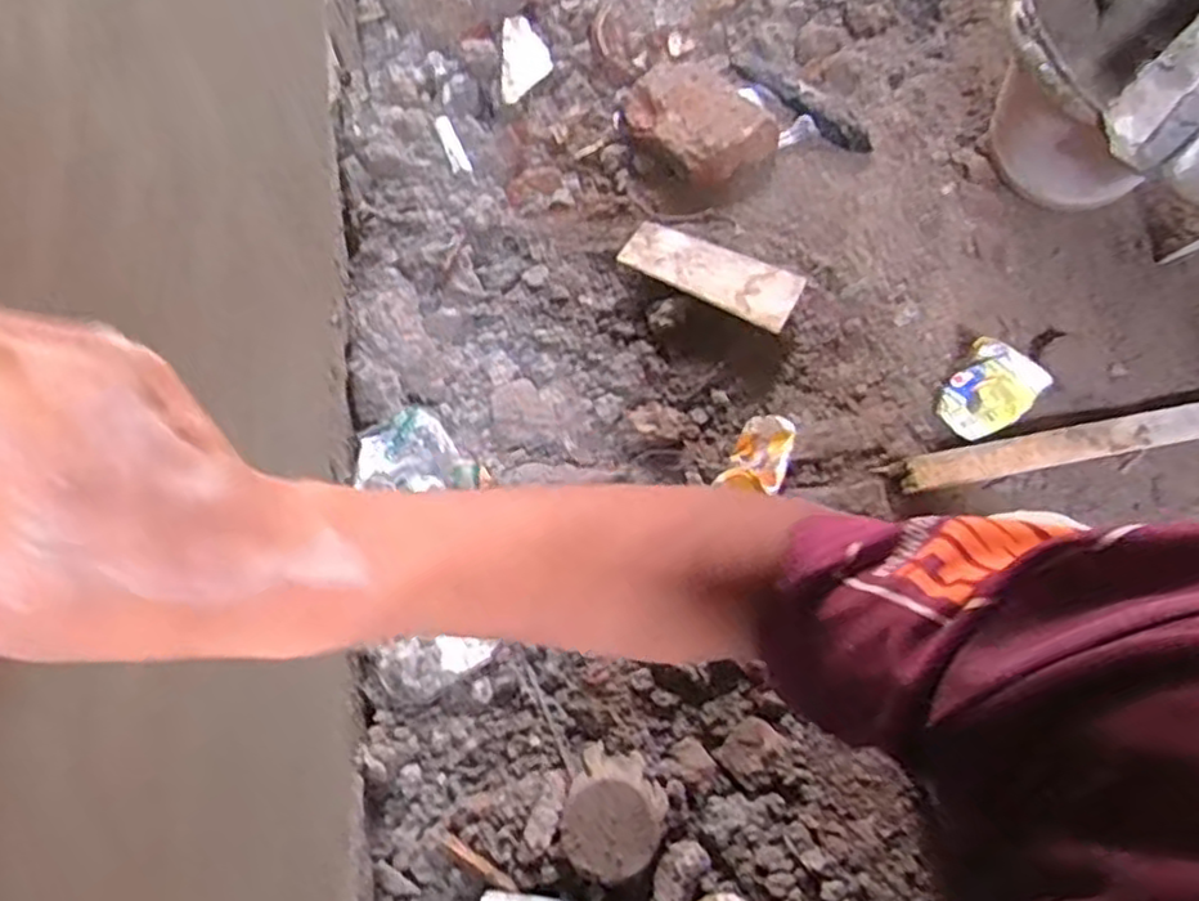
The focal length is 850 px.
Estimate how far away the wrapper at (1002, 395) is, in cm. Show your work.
Edge pixels: (1021, 352), (959, 437)
Real size ≈ 9.8 cm
Size in the image = sqrt((1021 - 959)^2 + (437 - 352)^2) = 105 px
Distance = focal length * real size / size in the image = 850 * 9.8 / 105 = 79.3 cm
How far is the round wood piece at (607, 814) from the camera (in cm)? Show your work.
Edge pixels: (601, 743), (601, 884)
Real size ≈ 11.6 cm
Size in the image = 884 - 743 = 141 px
Distance = focal length * real size / size in the image = 850 * 11.6 / 141 = 69.9 cm
